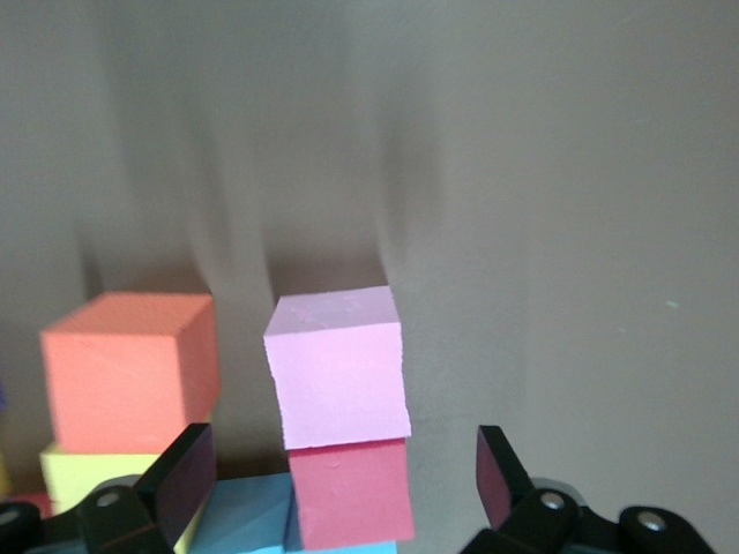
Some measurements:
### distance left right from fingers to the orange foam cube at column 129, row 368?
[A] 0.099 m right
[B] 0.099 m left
[B]

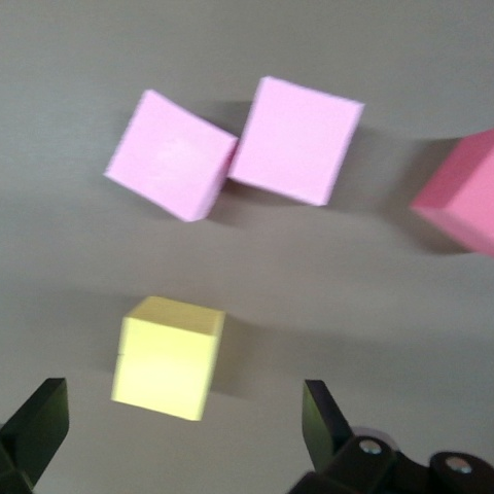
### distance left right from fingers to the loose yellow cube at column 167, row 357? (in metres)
0.019 m left

